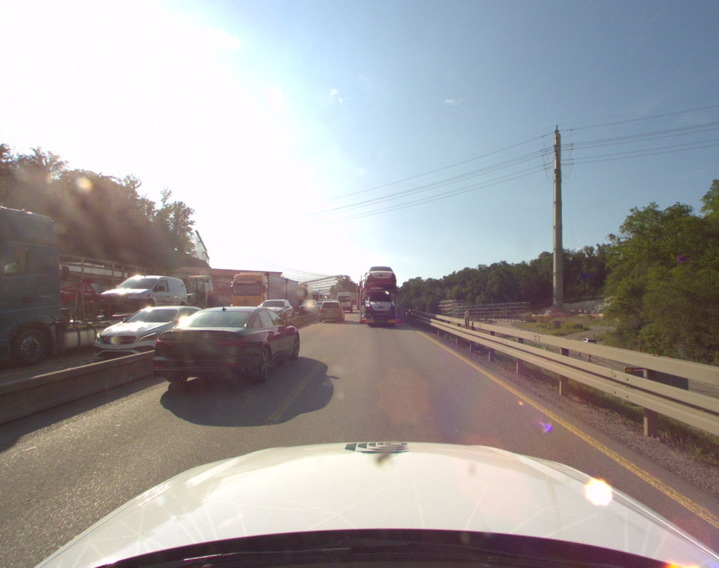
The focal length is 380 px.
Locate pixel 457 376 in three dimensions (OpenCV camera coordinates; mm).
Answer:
(1974, 1825, 7498)

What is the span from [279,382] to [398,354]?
4588mm

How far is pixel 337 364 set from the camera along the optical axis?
29.9ft

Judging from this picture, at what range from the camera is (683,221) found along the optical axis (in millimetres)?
58835

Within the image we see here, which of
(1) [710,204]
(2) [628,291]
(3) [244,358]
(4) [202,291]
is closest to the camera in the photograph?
(3) [244,358]

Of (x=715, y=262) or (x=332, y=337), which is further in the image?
(x=715, y=262)

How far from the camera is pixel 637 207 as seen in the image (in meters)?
67.4

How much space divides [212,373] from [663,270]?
62848 millimetres

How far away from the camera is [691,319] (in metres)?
37.2

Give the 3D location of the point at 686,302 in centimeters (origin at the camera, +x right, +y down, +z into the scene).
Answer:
(3544, 202, 4003)

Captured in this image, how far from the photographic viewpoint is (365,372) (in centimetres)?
807

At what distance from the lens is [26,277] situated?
9517 mm

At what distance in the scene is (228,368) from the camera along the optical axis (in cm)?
562

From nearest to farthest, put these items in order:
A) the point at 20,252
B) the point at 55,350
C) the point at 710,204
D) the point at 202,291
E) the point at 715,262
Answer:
the point at 20,252 → the point at 55,350 → the point at 202,291 → the point at 715,262 → the point at 710,204

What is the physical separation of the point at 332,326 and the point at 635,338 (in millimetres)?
54458

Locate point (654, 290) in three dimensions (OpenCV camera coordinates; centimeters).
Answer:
(3507, 85, 4401)

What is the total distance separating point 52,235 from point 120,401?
6912mm

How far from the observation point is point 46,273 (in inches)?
397

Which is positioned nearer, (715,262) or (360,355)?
(360,355)

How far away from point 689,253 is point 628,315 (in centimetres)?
1214

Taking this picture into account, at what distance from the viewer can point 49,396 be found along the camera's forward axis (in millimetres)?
5615

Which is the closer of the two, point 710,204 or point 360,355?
point 360,355

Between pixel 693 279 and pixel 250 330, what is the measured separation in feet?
170
